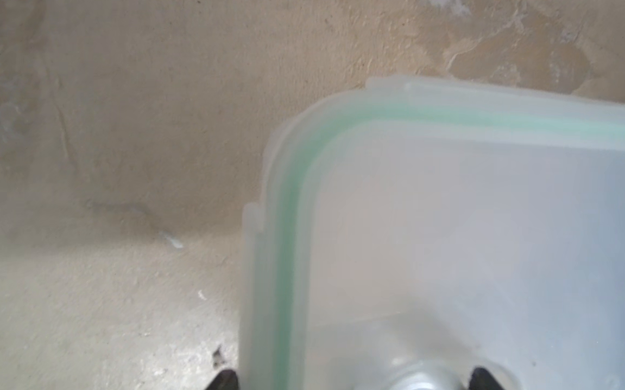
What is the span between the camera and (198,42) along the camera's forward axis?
4.81 inches

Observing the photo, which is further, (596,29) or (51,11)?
(596,29)

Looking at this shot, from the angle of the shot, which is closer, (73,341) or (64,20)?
(64,20)

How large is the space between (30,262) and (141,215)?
34 millimetres

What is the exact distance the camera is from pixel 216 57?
0.407 feet

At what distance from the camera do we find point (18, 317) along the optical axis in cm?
12.9

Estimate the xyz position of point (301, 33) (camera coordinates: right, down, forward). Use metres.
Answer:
(-0.003, -0.054, 0.128)

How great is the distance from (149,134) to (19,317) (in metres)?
0.067

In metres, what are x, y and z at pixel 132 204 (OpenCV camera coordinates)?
(-0.058, 0.002, 0.129)

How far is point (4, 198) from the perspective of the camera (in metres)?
0.121

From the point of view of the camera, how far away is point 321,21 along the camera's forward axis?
12.9 cm

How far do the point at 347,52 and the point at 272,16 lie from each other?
0.029 meters

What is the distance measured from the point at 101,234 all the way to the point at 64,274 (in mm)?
16

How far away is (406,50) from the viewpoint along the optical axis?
13.8 centimetres

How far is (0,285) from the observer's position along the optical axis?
126 mm

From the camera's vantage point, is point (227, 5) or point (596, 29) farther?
point (596, 29)

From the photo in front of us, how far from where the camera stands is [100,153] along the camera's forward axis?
4.87 inches

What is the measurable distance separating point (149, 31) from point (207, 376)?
0.380 ft

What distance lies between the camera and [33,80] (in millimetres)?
116

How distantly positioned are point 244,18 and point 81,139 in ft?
0.204

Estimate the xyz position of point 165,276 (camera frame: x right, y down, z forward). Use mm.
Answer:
(-50, 26, 136)
